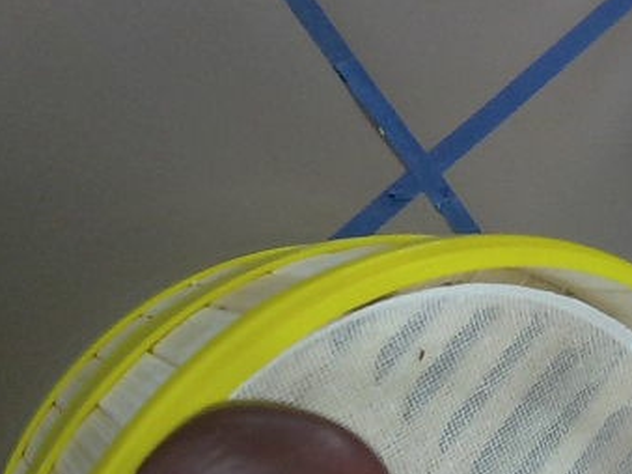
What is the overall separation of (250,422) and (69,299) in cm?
15.4

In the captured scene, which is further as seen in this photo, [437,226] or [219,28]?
[437,226]

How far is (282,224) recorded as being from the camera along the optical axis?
305mm

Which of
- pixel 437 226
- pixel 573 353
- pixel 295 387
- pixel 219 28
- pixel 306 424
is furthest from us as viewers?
pixel 437 226

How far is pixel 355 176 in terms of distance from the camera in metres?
0.316

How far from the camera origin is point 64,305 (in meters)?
0.278

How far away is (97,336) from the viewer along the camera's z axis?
281 mm

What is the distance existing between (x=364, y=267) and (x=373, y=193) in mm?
137

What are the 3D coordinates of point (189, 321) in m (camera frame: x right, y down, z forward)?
(-0.029, 0.020, 0.206)

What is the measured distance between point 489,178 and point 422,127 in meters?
0.034

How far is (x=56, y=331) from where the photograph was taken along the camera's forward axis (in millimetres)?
276

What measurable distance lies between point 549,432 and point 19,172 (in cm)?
17.6

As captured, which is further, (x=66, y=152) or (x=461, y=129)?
(x=461, y=129)

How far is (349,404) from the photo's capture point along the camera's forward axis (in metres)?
0.215

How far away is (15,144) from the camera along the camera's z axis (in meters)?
0.276

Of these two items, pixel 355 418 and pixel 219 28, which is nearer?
pixel 355 418

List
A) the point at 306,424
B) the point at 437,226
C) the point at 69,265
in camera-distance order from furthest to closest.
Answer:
1. the point at 437,226
2. the point at 69,265
3. the point at 306,424

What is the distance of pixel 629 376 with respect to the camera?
9.63 inches

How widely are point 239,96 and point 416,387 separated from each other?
0.420 ft

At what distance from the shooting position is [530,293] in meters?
0.226

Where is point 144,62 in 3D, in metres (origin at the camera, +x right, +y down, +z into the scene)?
(-0.054, -0.056, 0.291)

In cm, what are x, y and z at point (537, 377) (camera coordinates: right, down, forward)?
(6.3, 4.0, 23.7)

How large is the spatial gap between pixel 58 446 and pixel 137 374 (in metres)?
0.028
